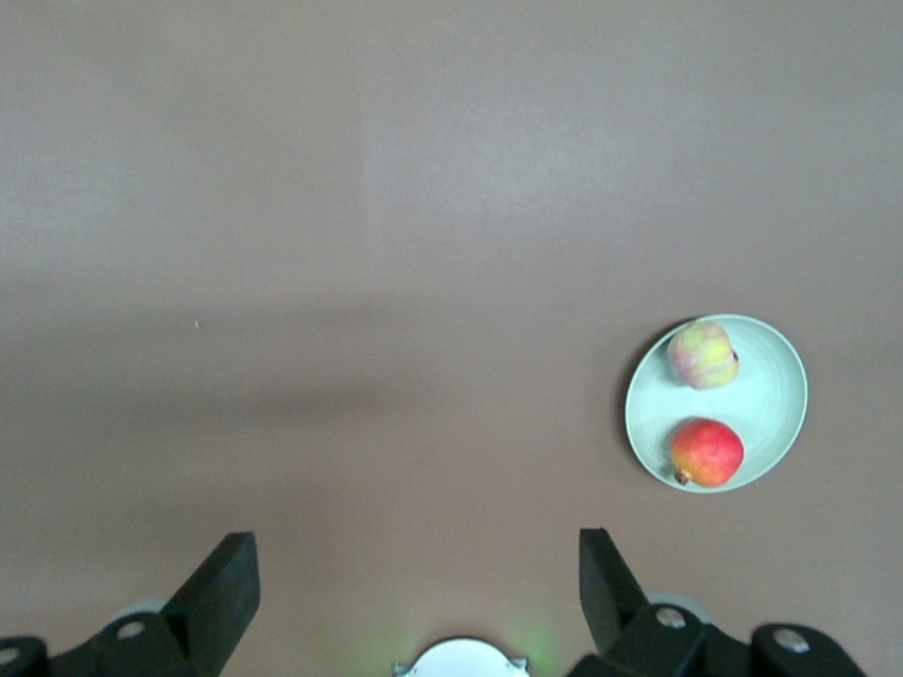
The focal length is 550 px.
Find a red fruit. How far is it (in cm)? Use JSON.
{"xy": [707, 450], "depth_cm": 61.7}
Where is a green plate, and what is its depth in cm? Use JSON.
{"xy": [764, 402], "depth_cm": 67.5}
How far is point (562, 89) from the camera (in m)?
0.594
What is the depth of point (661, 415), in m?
0.673
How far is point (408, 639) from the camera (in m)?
0.738
